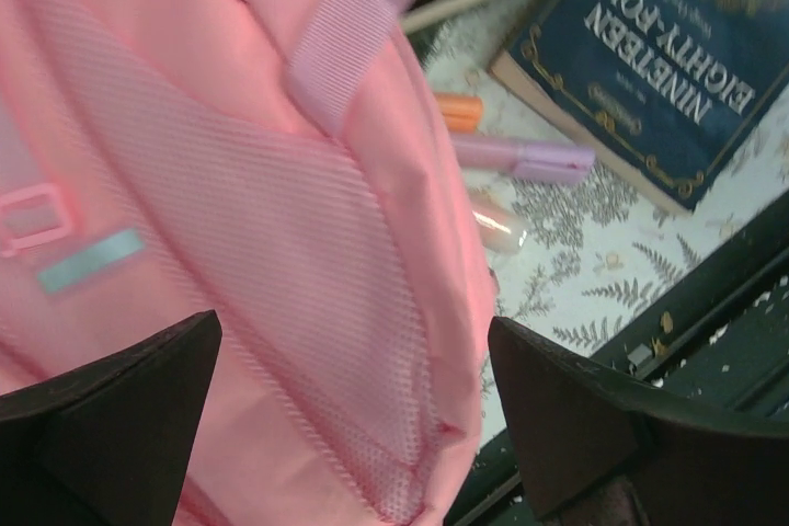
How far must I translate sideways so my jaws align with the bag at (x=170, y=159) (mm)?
Roughly 71 mm left.
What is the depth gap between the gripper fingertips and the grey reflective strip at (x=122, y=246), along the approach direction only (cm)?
5.3 cm ahead.
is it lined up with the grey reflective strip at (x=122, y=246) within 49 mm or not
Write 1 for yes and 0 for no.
0
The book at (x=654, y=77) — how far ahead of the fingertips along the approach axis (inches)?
About 6.7 in.
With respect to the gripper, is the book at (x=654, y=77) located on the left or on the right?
Right!
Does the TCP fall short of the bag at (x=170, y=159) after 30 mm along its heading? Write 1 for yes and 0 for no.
1
